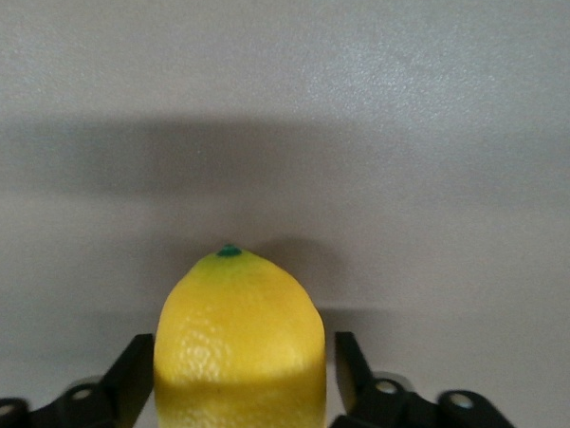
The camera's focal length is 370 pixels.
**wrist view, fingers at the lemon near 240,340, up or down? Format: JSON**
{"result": "up"}

